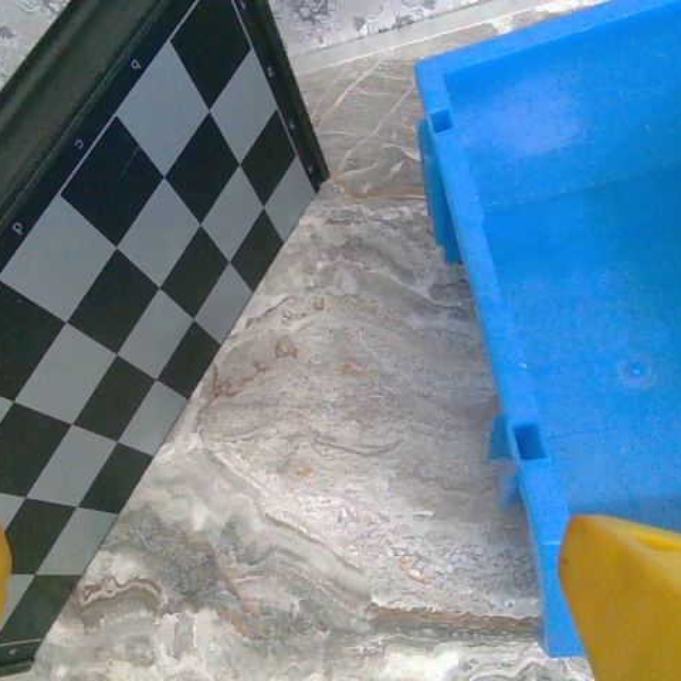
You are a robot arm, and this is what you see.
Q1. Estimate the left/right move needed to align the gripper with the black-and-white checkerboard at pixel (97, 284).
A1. 8.1 cm to the left.

